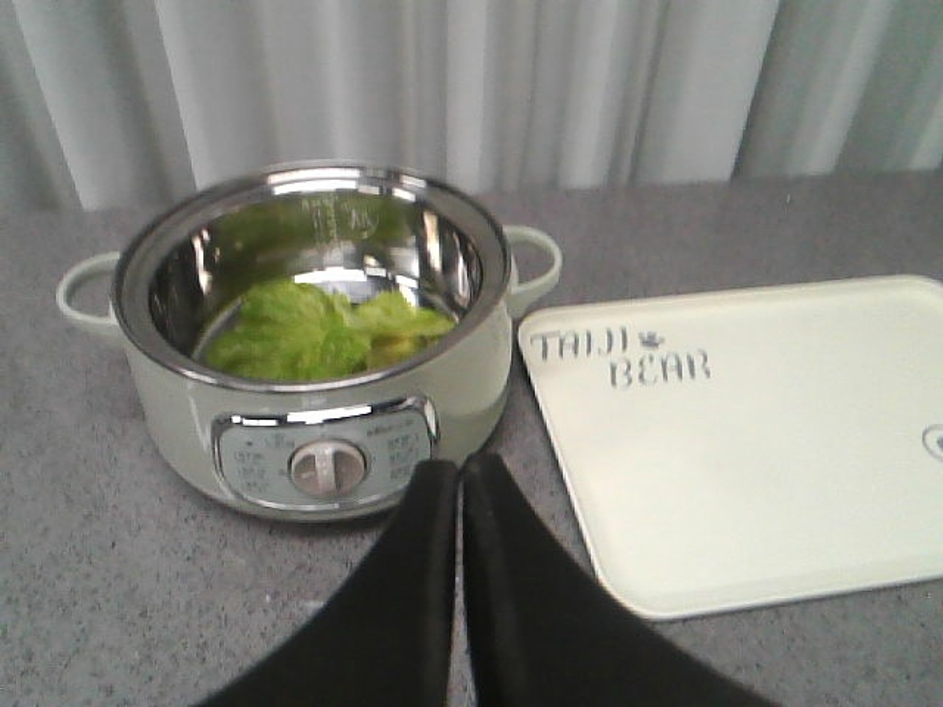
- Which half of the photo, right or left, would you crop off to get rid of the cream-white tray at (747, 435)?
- Right
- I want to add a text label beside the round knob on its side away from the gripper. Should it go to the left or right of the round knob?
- Left
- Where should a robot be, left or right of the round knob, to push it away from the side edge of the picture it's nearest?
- Left
